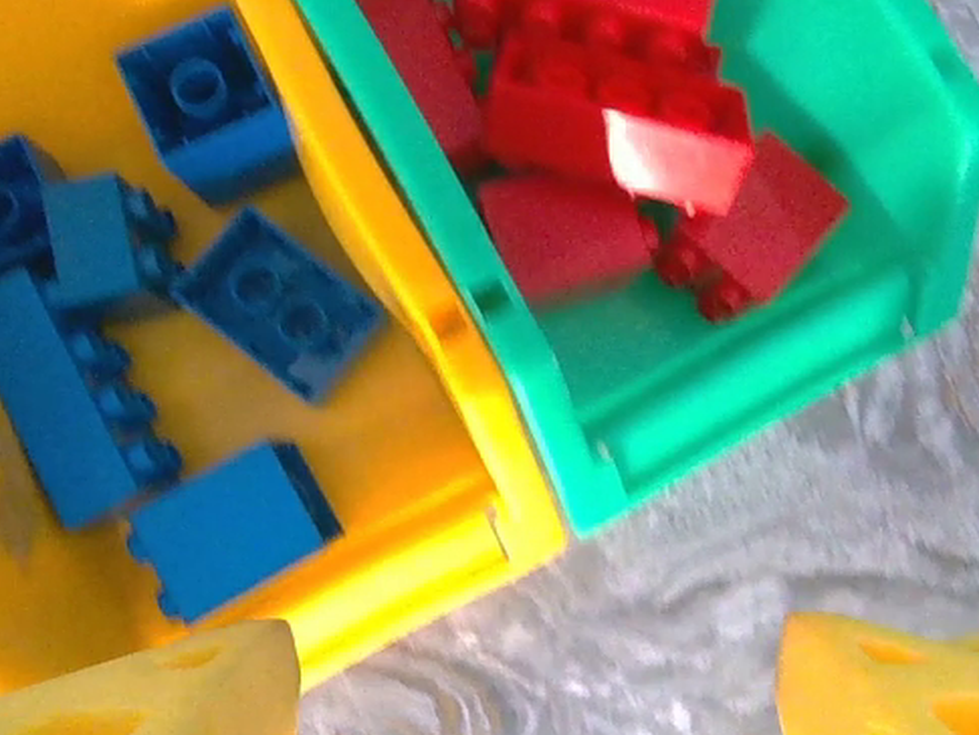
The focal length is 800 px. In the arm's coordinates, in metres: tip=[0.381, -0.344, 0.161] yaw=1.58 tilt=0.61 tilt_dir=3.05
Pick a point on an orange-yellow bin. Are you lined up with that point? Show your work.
Orange-yellow bin: at (394, 574)
Spot straight below the gripper: (504, 571)
Error right in the image ≈ -0.026 m
Error up in the image ≈ -0.001 m
Image right, in the arm's axes = (cos(yaw), sin(yaw)) = (cos(1.58), sin(1.58)) = (-0.009, 1.000)
Image up, in the arm's axes = (-sin(yaw), cos(yaw)) = (-1.000, -0.009)
Move = error right × image right + error up × image up = -0.026 × (-0.009, 1.000) + (-0.001) × (-1.000, -0.009) = (0.001, -0.026) m
New position = tip + move = (0.381, -0.344) + (0.001, -0.026) = (0.382, -0.370) m
Length of the move = √(0.001² + (-0.026)²) = 0.026 m
Lined up (within 0.02 m)? 0.026 ≥ 0.02, so no
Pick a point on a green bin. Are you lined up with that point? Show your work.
Green bin: at (776, 384)
Spot straight below the gripper: (504, 571)
Error right in the image ≈ 0.069 m
Error up in the image ≈ 0.046 m
Image right, in the arm's axes = (cos(yaw), sin(yaw)) = (cos(1.58), sin(1.58)) = (-0.009, 1.000)
Image up, in the arm's axes = (-sin(yaw), cos(yaw)) = (-1.000, -0.009)
Move = error right × image right + error up × image up = 0.069 × (-0.009, 1.000) + 0.046 × (-1.000, -0.009) = (-0.047, 0.069) m
New position = tip + move = (0.381, -0.344) + (-0.047, 0.069) = (0.334, -0.275) m
Length of the move = √((-0.047)² + 0.069²) = 0.083 m
Lined up (within 0.02 m)? 0.083 ≥ 0.02, so no
